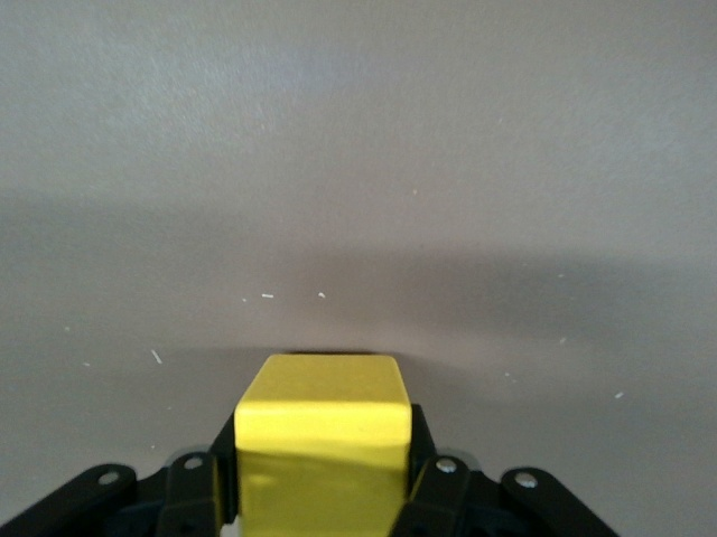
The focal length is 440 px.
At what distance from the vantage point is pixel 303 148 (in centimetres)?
16.2

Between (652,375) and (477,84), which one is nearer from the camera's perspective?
(477,84)

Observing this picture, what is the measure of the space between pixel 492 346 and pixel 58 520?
0.484ft

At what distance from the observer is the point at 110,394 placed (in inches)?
7.19

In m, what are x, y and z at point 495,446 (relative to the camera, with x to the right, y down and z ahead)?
(0.058, 0.076, 0.186)

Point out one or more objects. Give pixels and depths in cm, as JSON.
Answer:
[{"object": "block", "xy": [322, 408], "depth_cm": 12.8}]

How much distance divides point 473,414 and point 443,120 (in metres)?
0.120

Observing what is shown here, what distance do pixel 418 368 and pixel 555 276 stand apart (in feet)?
0.216

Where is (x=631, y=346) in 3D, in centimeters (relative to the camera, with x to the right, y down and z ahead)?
(11.1, 3.1, 17.7)

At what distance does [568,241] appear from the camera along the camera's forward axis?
169 millimetres

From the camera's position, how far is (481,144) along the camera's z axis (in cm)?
16.2

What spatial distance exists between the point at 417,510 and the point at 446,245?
101 millimetres

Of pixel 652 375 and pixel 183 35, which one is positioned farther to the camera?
pixel 652 375

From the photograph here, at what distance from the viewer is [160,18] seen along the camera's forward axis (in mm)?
154

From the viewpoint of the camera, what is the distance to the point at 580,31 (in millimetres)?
154

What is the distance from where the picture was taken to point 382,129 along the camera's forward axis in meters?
0.161

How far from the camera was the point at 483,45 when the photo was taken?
6.10 inches
